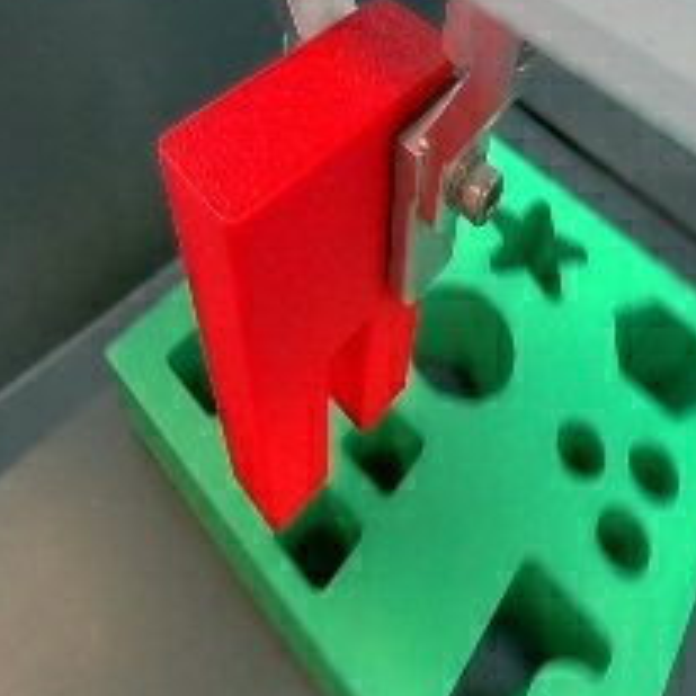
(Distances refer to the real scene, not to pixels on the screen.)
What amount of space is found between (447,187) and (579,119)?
1.099ft

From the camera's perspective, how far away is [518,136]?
1.320 ft

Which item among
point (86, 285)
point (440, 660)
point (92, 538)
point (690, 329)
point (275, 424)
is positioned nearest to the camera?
point (275, 424)

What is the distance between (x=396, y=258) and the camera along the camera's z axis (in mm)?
133

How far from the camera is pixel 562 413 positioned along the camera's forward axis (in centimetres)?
23.5

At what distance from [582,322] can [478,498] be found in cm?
9.5

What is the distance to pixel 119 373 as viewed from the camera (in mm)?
227

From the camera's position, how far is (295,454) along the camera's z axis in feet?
0.508

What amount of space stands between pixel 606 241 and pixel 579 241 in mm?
16

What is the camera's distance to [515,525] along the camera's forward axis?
21.0 cm

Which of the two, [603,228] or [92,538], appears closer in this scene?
[92,538]

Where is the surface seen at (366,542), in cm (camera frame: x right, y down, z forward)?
(0.7, 5.6, 20.3)

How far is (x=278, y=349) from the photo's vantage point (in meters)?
0.124

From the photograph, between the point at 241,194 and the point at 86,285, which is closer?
the point at 241,194

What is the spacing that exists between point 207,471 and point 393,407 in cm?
8.0

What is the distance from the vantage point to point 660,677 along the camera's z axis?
18.9 cm

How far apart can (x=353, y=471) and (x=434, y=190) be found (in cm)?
11.9

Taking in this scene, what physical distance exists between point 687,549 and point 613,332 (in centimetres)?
8.2

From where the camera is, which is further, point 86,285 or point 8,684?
point 86,285

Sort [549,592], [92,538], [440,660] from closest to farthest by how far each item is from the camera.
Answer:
[440,660] < [549,592] < [92,538]

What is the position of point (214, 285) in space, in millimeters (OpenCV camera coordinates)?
(-28, -10, 110)

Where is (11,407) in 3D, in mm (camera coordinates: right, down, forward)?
(-172, 23, 269)

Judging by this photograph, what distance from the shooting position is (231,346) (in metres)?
0.119
